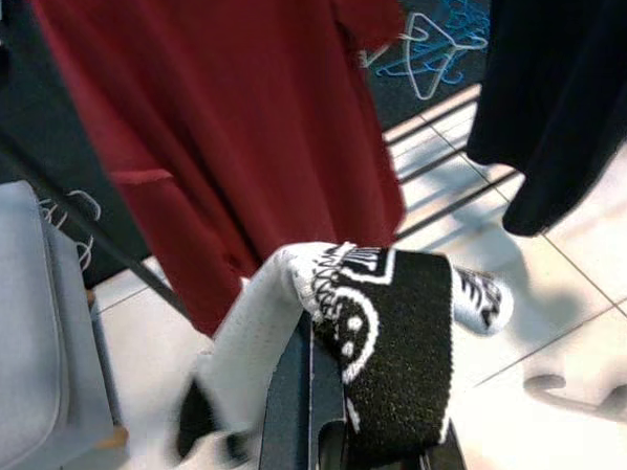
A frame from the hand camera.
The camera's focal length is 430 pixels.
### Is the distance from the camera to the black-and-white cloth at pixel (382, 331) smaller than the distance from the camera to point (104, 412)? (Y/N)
Y

